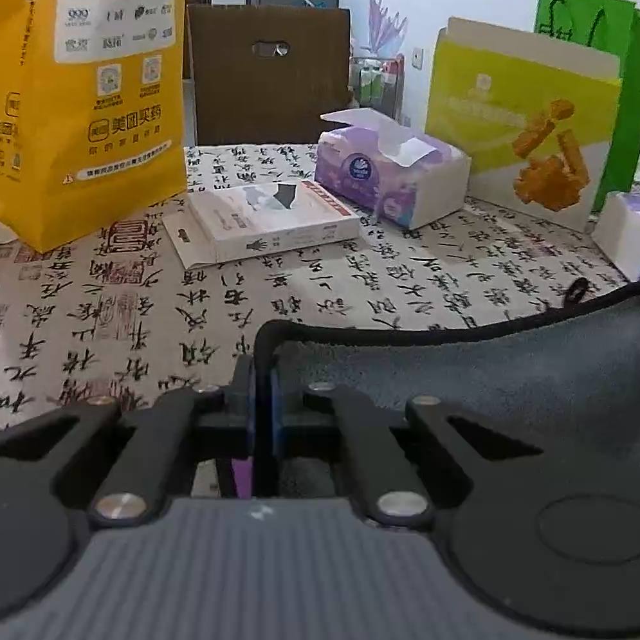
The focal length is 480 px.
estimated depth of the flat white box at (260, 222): 0.40 meters
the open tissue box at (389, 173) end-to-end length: 0.16 meters
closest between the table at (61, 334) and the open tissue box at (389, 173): The table
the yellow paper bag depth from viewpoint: 0.32 meters
